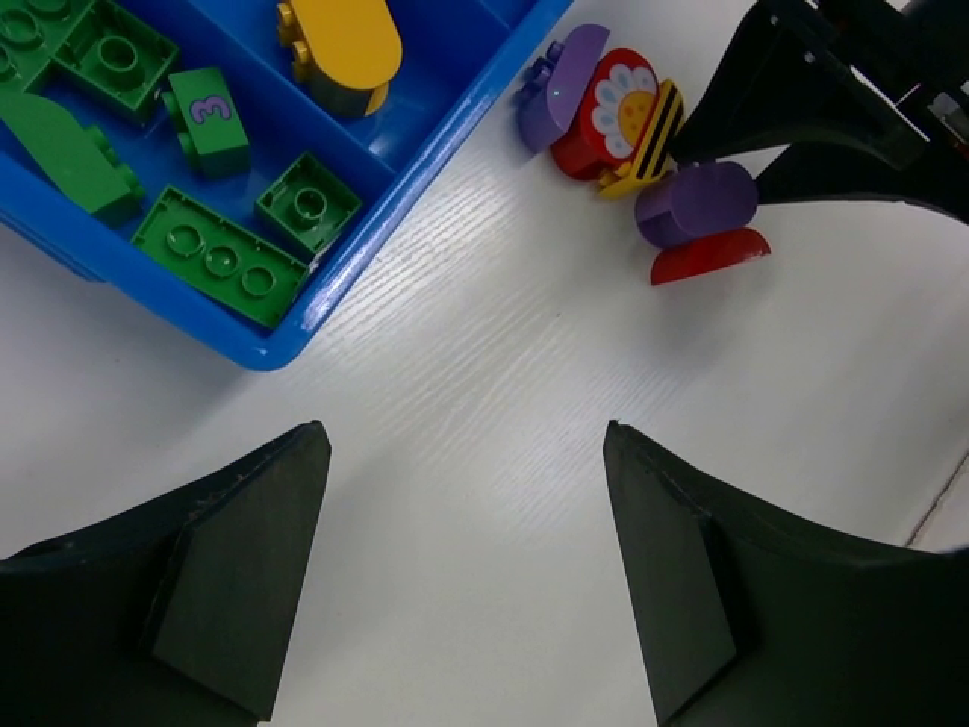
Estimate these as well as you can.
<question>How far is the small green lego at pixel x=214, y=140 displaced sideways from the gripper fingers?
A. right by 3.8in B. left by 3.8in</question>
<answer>B</answer>
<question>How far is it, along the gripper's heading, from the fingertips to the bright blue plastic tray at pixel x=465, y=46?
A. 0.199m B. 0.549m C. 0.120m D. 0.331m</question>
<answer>A</answer>
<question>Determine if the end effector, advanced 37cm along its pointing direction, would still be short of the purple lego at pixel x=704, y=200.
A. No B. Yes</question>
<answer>A</answer>
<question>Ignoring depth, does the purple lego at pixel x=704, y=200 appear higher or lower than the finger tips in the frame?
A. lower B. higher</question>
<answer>B</answer>
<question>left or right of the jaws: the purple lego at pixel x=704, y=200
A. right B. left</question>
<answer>A</answer>
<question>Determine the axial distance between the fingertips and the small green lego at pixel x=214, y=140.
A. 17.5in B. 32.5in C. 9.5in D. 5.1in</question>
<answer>D</answer>
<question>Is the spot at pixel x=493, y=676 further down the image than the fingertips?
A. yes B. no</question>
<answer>A</answer>
